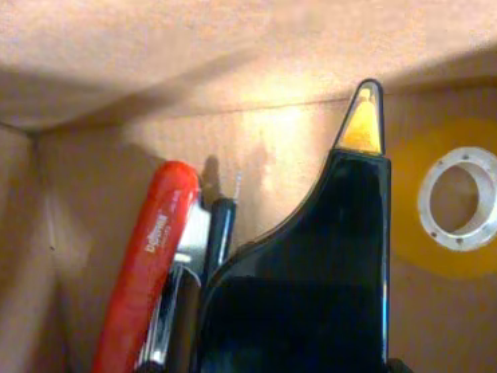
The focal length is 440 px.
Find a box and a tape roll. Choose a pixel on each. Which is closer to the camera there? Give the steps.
Box: pixel (30, 91), depth ≈ 11.3 cm
Tape roll: pixel (461, 252), depth ≈ 15.6 cm
Compare the depths: 11.3 < 15.6
Closer to the camera: box
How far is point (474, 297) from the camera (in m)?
0.176
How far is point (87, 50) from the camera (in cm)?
9.3
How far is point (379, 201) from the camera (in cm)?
7.6
